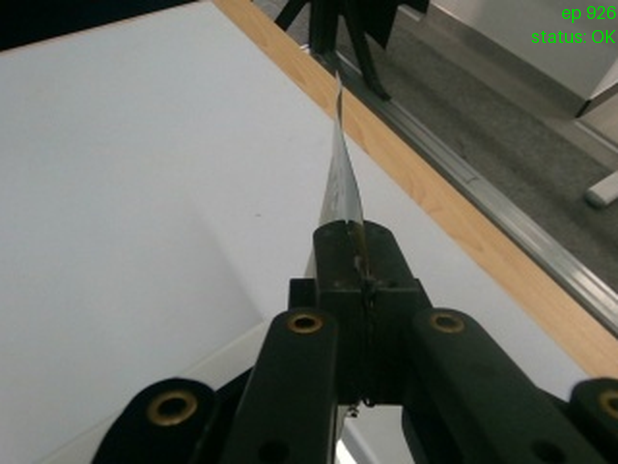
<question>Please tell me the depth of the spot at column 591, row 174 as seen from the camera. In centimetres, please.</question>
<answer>approx. 135.5cm</answer>
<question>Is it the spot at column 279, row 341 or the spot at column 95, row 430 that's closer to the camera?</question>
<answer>the spot at column 279, row 341</answer>
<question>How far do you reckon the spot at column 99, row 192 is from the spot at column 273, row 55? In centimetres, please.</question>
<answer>approx. 28.7cm</answer>
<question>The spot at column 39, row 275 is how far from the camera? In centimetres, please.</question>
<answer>approx. 33.5cm</answer>
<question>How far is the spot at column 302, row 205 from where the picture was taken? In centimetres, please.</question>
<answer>approx. 39.0cm</answer>
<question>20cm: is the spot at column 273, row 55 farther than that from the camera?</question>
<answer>yep</answer>
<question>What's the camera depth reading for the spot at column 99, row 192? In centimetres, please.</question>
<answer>approx. 38.3cm</answer>
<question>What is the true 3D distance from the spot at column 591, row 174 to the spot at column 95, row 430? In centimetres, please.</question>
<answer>approx. 155.0cm</answer>
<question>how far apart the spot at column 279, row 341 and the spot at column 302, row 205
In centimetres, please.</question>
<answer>approx. 32.3cm</answer>
